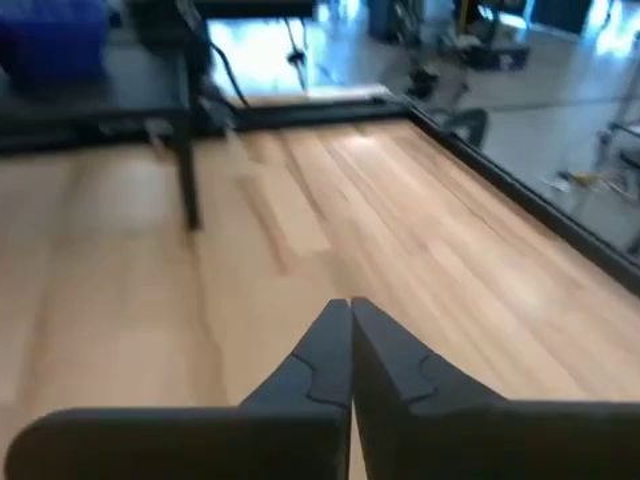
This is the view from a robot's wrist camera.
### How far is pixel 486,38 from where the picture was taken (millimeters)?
3933 millimeters

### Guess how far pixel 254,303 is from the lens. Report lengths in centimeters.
37.9 centimeters

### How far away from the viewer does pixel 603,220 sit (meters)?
1.983 meters

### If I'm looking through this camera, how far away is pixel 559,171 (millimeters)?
2341 millimeters

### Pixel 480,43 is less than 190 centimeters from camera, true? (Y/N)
N

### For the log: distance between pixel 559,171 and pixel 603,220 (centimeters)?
45.4 centimeters

